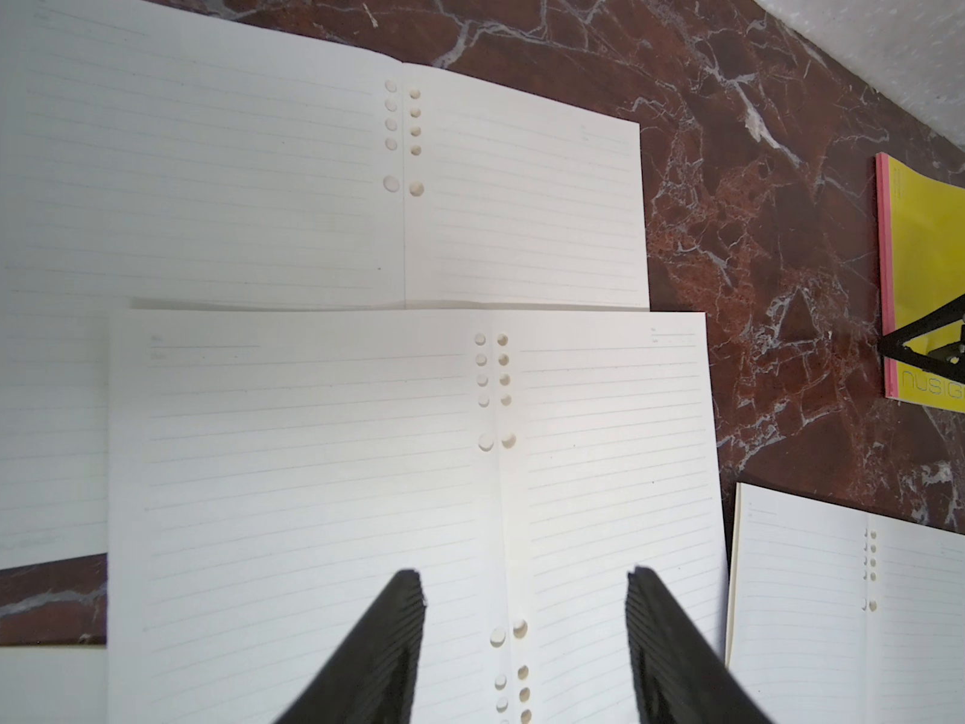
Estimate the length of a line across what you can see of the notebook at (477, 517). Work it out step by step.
True size ≈ 30.5 cm
Opposite edges: (110, 517), (721, 517)
Apparent size = 721 - 110 = 611 px
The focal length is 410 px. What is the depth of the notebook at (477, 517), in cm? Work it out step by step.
Distance = focal length * true size / apparent size = 410 * 30.5 / 611 = 20.5 cm
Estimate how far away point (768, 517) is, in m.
0.277
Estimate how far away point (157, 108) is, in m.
0.168
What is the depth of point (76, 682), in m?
0.143
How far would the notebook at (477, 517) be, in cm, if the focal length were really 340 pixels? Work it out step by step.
Distance = focal length * true size / apparent size = 340 * 30.5 / 611 = 17.0 cm
